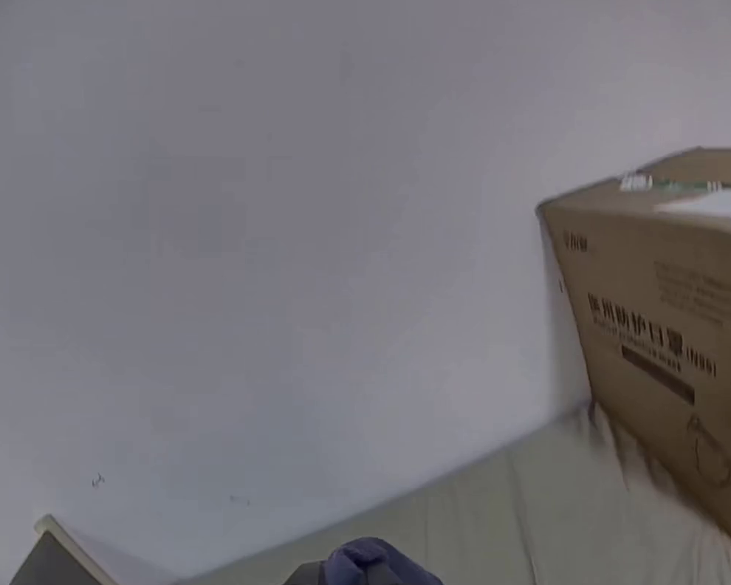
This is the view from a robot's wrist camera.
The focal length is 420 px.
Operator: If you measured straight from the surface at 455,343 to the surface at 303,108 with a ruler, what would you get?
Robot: They're about 0.563 m apart.
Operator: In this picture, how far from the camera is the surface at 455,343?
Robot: Roughly 0.882 m from the viewpoint.
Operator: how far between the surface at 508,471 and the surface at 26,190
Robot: Around 1.248 m, point to point.
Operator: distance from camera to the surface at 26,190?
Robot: 0.721 m or so.
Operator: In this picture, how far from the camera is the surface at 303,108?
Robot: 0.764 m from the camera.
